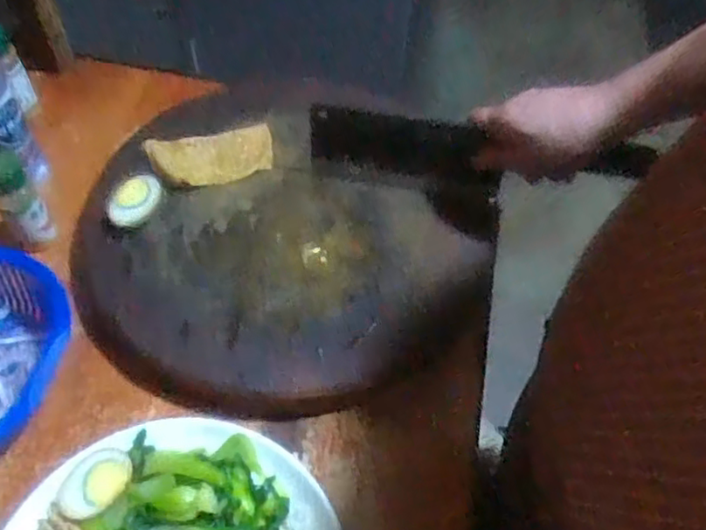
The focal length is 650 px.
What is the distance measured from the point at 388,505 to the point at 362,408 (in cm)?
7.8

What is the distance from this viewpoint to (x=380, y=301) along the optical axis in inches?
22.15

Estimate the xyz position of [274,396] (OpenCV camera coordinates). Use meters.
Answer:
(-0.062, 0.105, 0.519)

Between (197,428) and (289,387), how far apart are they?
0.078 metres

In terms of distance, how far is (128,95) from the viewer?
773 millimetres

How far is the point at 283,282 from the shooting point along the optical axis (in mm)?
568

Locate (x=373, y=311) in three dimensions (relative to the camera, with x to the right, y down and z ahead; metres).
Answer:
(0.018, 0.040, 0.557)

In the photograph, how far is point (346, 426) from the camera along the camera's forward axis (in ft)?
1.752

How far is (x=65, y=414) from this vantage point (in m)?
0.528

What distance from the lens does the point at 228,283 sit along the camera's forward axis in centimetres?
56.3

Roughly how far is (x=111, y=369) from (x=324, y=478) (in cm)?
20.0

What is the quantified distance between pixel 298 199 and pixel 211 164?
9.0 cm

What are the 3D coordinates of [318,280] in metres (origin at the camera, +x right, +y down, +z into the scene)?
(-0.030, 0.013, 0.569)

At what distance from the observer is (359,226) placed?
60.1cm

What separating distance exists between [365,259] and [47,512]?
0.317 m

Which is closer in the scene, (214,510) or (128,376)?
(214,510)

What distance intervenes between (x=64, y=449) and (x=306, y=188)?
0.310 m

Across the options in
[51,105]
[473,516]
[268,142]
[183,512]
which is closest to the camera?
[183,512]

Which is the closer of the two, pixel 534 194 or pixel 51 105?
pixel 534 194

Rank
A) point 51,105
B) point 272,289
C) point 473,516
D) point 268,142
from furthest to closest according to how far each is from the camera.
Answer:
point 51,105, point 268,142, point 272,289, point 473,516

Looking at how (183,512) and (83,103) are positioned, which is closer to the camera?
(183,512)

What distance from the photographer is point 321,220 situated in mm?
600

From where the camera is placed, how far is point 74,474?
18.44 inches
